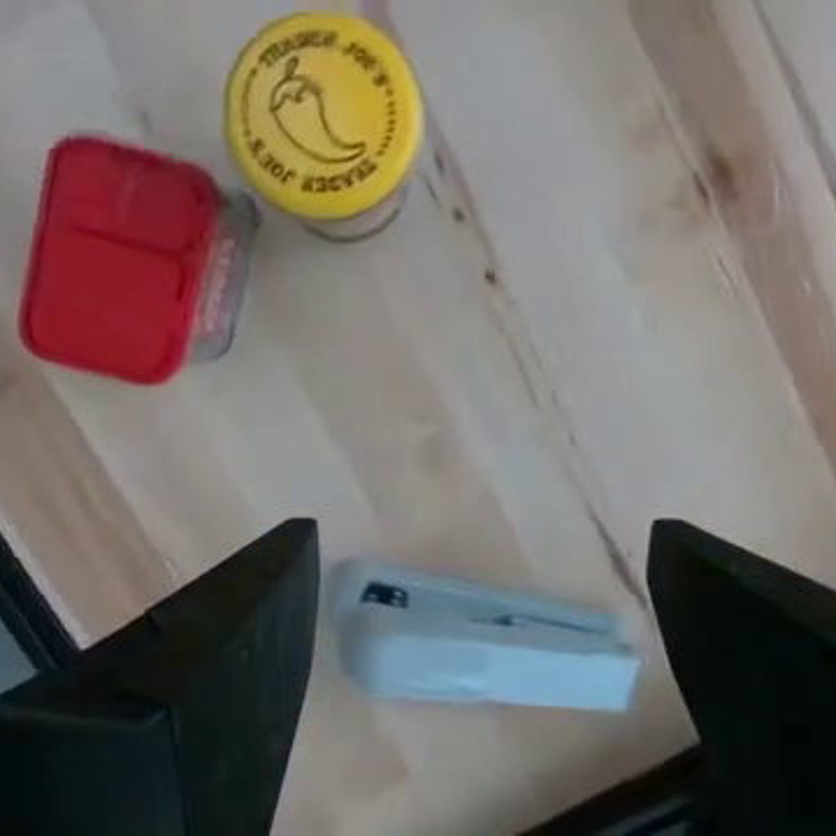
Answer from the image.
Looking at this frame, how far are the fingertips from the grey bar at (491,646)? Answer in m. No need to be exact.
0.19m
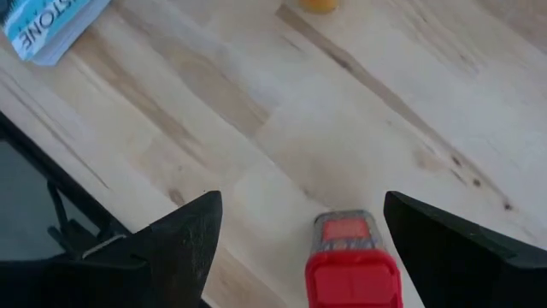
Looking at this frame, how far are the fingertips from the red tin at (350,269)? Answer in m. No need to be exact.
0.06m
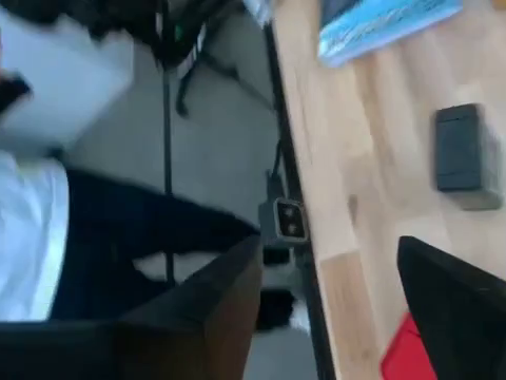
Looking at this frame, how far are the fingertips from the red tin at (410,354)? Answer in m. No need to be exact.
0.14m
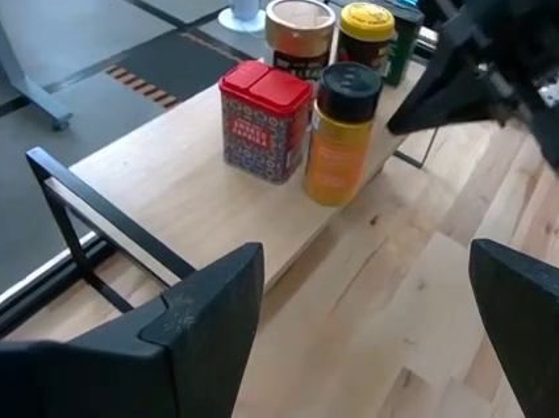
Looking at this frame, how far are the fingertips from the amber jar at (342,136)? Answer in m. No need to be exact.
0.20m
